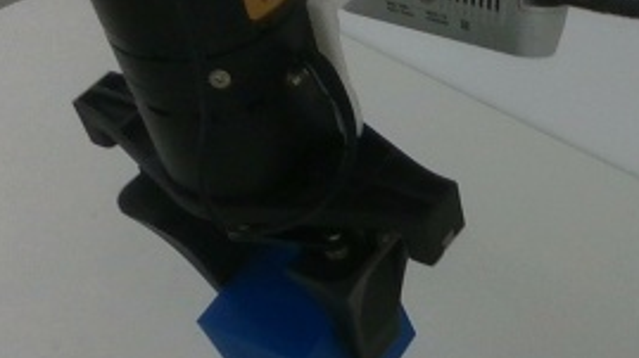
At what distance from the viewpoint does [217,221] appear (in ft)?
1.049

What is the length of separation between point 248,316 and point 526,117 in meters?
0.412

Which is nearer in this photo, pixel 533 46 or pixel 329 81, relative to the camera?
pixel 329 81

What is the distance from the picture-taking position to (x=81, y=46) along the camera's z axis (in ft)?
2.600

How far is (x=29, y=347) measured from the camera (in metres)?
0.577

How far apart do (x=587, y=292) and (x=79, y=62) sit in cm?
38.6

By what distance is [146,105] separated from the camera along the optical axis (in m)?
0.304

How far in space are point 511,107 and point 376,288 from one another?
0.437 meters

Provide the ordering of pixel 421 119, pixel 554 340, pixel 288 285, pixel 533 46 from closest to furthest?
pixel 533 46 → pixel 288 285 → pixel 554 340 → pixel 421 119

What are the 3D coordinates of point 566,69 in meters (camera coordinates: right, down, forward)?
(0.162, -0.073, 0.699)

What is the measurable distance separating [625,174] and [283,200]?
1.396 ft

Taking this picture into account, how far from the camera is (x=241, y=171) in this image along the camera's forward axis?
12.16 inches

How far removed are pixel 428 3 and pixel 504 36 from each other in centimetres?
2.6

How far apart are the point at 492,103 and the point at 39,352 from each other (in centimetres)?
35.4

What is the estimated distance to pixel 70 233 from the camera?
0.640m

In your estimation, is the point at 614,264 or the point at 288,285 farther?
the point at 614,264

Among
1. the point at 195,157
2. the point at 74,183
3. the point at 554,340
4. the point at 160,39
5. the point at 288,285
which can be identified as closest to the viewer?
the point at 160,39

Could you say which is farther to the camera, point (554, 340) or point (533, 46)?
point (554, 340)

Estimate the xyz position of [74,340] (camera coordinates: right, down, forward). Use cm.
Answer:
(-12.5, 8.4, 58.0)

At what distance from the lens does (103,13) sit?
28.4 centimetres

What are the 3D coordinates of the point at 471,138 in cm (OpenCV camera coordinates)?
(10.1, -2.7, 71.6)

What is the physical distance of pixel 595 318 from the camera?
1.920 feet

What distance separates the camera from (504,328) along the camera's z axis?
1.904ft
